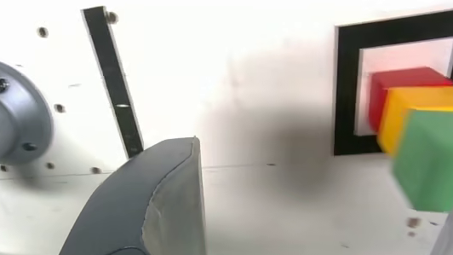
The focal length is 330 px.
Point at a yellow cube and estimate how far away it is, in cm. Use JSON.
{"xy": [438, 98], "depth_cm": 19.4}
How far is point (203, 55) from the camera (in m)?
0.27
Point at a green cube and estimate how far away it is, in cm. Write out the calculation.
Position in the image: (432, 165)
Opposite edges: (432, 111), (432, 211)
Size in the image = 211 − 111 = 100 px
True size ≈ 5.5 cm
Distance from the camera = focal length × true size / size in the image = 330 × 5.5 / 100 = 18.1 cm
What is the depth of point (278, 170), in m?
0.31
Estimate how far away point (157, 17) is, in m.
0.26
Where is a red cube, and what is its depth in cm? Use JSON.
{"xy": [415, 77], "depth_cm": 22.9}
